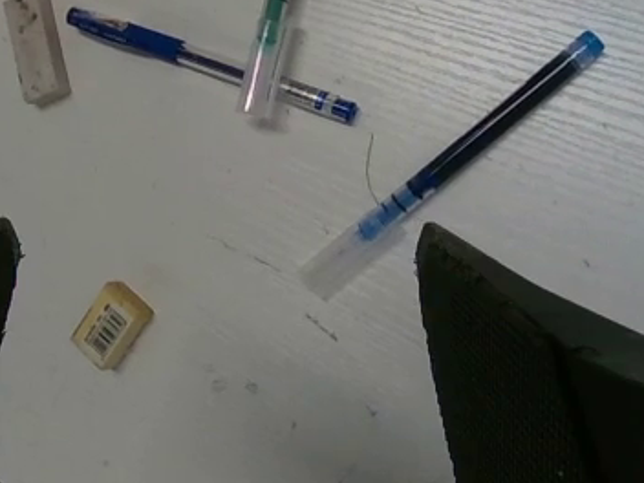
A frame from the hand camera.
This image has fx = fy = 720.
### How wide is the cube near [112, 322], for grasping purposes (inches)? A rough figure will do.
around 1 inch

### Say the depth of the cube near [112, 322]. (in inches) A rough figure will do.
around 12 inches

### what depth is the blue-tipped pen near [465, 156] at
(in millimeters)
around 267 millimeters

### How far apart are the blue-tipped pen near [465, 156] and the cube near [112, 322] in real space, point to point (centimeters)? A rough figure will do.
around 16 centimeters

